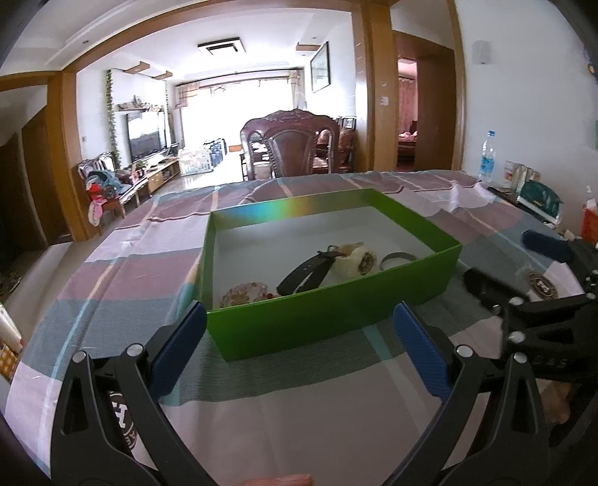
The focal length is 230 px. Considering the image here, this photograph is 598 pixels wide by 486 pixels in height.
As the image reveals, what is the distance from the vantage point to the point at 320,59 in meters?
3.235

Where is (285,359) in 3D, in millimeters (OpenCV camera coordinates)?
(-13, 113, 191)

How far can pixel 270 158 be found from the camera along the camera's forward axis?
0.978 meters

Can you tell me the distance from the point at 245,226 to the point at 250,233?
0.014m

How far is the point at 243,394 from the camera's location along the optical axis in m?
0.158

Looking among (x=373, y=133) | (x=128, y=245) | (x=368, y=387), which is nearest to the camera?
(x=368, y=387)

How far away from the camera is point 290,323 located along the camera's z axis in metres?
0.180

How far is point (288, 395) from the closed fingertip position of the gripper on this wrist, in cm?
10.1

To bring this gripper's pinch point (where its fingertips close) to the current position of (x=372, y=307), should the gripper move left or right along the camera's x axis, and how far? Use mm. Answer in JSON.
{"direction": "right", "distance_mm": 69}

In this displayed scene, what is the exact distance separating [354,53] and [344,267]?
8.634ft

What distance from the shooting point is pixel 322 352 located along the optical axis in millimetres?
197

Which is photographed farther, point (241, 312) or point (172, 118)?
point (172, 118)

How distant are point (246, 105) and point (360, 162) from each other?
3.817 metres

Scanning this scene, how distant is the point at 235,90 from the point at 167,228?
550.0 centimetres

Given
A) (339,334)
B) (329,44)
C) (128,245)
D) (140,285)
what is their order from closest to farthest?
1. (339,334)
2. (140,285)
3. (128,245)
4. (329,44)

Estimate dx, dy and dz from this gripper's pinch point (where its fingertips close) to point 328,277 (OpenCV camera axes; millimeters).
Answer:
(36, 15, 151)

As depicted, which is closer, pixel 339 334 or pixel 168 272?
pixel 339 334

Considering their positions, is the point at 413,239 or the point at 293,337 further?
the point at 413,239

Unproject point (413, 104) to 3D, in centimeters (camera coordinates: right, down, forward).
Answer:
(277.8, -322.6, 442.5)

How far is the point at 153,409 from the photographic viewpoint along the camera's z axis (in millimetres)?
37

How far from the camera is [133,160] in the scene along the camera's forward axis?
3.183 m

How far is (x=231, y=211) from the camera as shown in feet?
1.075

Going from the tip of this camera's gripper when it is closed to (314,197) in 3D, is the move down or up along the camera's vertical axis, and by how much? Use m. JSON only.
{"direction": "up", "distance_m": 0.097}

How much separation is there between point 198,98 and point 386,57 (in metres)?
4.625

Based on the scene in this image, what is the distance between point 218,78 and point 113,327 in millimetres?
5942

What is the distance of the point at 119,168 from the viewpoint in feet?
9.087

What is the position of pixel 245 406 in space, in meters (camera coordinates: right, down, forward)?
(-0.045, 0.139, 0.148)
